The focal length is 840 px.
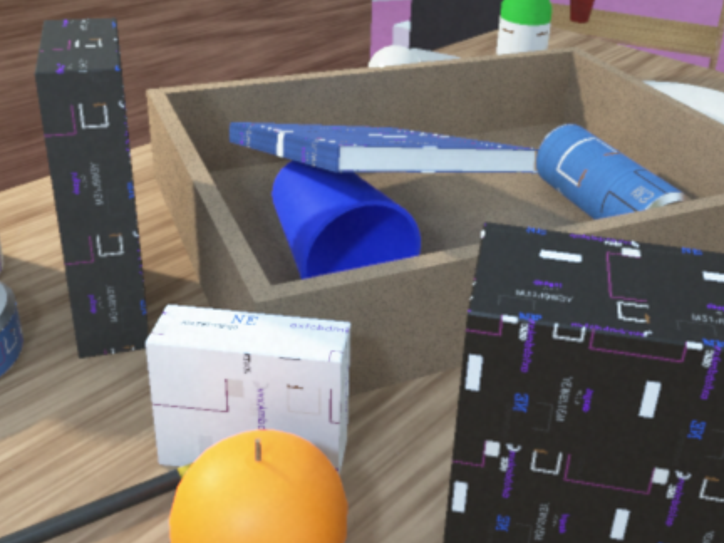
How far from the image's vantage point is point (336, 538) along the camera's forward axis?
34.4 cm

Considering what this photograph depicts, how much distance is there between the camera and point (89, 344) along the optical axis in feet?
1.607

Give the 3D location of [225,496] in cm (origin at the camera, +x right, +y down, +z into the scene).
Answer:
(-5.1, 8.4, 33.1)

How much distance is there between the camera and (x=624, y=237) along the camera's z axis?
1.618 feet

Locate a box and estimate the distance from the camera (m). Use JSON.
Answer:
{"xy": [93, 183], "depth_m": 0.438}

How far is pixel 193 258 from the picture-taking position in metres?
0.568

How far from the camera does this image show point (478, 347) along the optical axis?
0.262 meters

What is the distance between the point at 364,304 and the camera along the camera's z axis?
44.1 cm

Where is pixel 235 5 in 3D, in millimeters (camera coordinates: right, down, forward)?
(-171, -360, 1118)

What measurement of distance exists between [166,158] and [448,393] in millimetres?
272

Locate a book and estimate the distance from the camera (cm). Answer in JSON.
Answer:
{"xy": [381, 151], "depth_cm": 46.5}

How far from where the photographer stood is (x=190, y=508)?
33.6 centimetres

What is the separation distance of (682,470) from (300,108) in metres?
0.488

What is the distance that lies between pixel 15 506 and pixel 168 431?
0.240ft

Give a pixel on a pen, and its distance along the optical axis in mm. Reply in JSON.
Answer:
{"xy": [71, 520], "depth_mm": 391}

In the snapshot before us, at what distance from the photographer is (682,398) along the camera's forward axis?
0.255 metres
